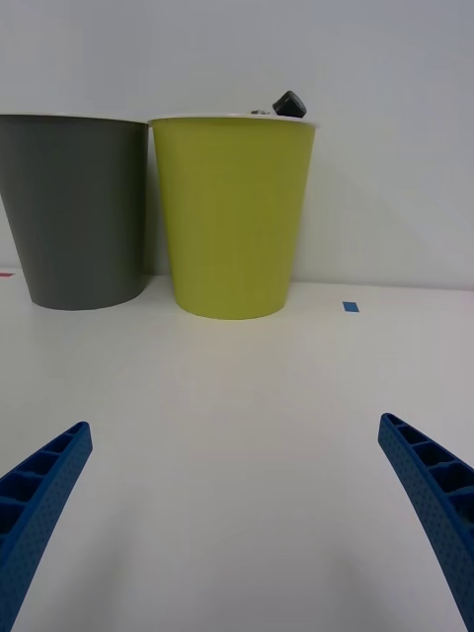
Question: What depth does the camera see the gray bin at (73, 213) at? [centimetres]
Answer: 44.8 cm

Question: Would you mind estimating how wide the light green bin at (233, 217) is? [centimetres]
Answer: 17.0 cm

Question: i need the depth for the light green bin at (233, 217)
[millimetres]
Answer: 433 mm

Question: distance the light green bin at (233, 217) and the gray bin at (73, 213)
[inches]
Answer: 7.4 in

